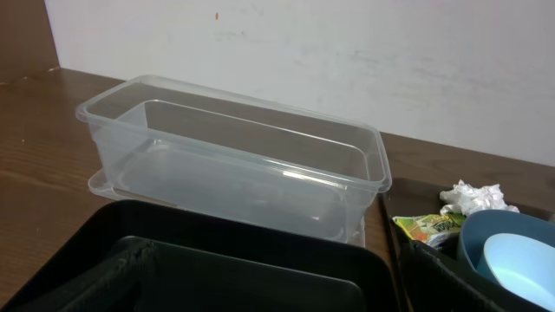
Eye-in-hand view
How far is the point at (531, 65) from me, looking through this camera? Reply in plain English.
=> I'd say 51.5 cm.
Which object lies further away from the lens, the point at (391, 165) or the point at (367, 243)? Reply in plain English.
=> That's the point at (391, 165).
Find the distance between the point at (320, 253) and the camera. Reply in plain English.
=> I'd estimate 26.9 cm.
Would you say the point at (497, 103) sits under 100 cm away from the camera? Return a boolean.
=> true
How far is the point at (438, 183) located from the point at (497, 103)? Reply in plain English.
=> About 24.2 cm apart.
Range to the point at (438, 183)? Reply in plain English.
=> About 46.9 cm.
How far is the point at (367, 243) away from the point at (266, 105)? Reply in plain English.
=> Just about 21.0 cm.
